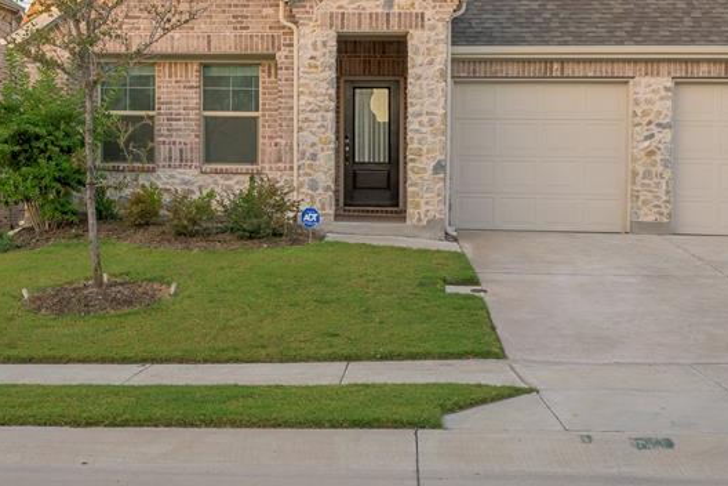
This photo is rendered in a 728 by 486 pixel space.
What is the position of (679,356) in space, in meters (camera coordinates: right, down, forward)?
(3.11, 1.12, 8.74)

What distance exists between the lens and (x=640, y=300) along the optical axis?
10900 millimetres

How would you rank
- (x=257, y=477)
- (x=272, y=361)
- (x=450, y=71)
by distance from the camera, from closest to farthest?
(x=257, y=477)
(x=272, y=361)
(x=450, y=71)

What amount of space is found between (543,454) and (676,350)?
12.7 ft

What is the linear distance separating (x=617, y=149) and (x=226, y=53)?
702 centimetres

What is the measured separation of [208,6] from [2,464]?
10.8 m

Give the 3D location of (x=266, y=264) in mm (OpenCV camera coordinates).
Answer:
(-1258, 265, 11784)

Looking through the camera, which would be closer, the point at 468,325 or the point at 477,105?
the point at 468,325

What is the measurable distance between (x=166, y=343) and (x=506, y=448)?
448 cm

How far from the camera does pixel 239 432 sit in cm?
614

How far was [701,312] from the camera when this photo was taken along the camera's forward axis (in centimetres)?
1036

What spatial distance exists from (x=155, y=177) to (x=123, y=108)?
1.38 meters

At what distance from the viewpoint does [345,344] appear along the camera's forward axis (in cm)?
897

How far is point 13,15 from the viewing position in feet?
80.8

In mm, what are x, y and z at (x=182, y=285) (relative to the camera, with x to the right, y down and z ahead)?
(-2204, 497, 11113)

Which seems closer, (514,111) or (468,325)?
(468,325)

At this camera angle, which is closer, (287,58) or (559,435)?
(559,435)

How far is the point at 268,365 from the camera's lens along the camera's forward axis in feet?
27.9

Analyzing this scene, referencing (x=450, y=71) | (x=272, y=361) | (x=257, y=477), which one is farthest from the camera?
(x=450, y=71)

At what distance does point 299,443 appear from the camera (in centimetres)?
593

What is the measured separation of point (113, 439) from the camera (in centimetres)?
610

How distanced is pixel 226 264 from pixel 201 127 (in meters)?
4.49

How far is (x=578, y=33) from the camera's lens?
50.2 ft
